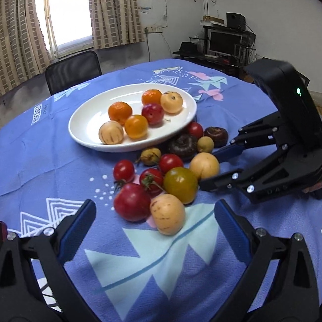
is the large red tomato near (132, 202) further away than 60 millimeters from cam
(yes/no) Yes
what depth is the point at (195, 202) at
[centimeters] Roughly 17.1 centimeters from the viewpoint.
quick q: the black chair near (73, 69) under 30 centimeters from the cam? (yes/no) No
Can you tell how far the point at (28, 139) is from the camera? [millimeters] The camera is 275 millimeters from the point at (28, 139).
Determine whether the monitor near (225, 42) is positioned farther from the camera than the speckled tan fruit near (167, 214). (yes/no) Yes
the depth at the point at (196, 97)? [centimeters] 36.4 centimeters or so.
